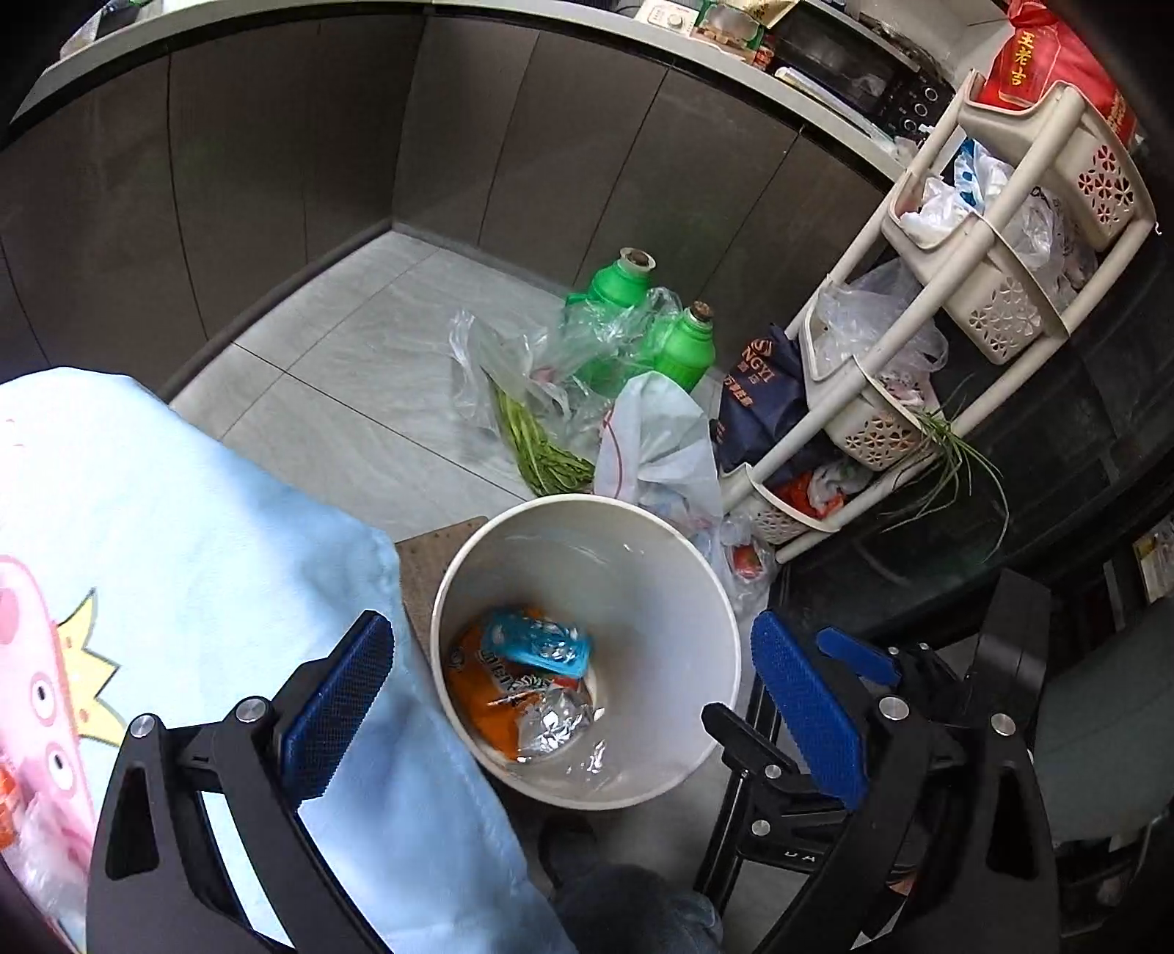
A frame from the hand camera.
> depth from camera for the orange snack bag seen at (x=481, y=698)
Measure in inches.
It's 15.1 in away.
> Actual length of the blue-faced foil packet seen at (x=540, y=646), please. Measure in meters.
Probably 0.104 m.
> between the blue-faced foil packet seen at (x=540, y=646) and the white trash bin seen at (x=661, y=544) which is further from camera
The blue-faced foil packet is further.
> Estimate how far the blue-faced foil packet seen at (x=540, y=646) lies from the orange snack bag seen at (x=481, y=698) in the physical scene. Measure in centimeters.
The distance is about 7.5 cm.
